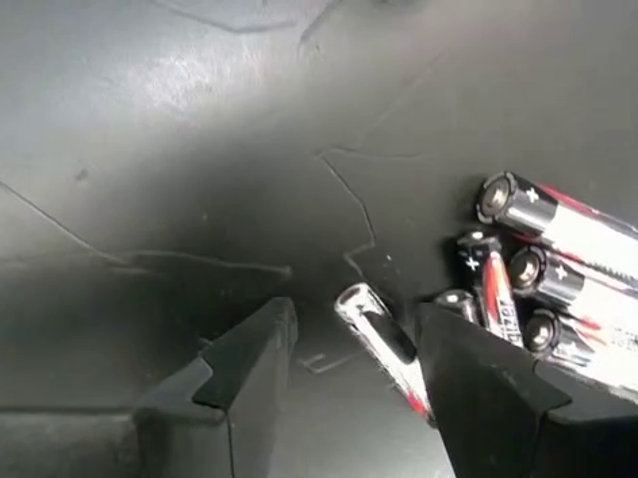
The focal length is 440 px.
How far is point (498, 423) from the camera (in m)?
0.07
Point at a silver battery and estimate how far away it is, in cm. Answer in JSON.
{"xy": [571, 288], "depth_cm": 9.9}
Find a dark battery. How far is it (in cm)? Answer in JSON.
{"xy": [562, 224], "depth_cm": 9.7}
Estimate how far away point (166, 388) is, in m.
0.06
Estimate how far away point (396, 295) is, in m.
0.10
